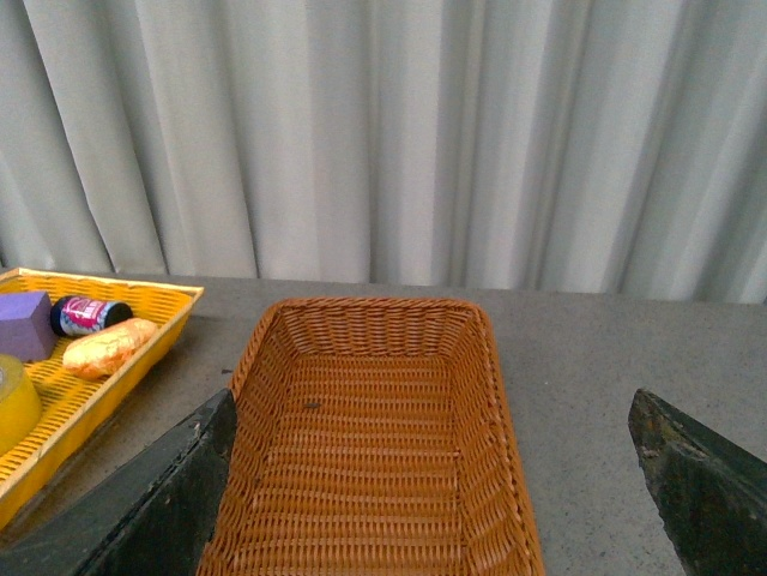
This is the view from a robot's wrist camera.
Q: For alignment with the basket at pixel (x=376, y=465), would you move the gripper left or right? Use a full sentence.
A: To line up with the basket at pixel (x=376, y=465), the gripper must shift left.
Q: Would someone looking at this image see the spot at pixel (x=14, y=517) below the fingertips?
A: Yes.
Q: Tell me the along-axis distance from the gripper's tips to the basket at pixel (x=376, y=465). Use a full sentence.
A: The remaining forward travel before the fingers are even with the basket at pixel (x=376, y=465) is 20.4cm.
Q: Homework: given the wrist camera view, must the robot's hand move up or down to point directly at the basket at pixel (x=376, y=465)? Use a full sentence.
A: Per the wrist feed, pointing the jaws at the basket at pixel (x=376, y=465) needs a move down.
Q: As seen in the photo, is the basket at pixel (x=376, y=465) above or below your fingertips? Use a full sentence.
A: In the photo, the basket at pixel (x=376, y=465) is below the fingertips.
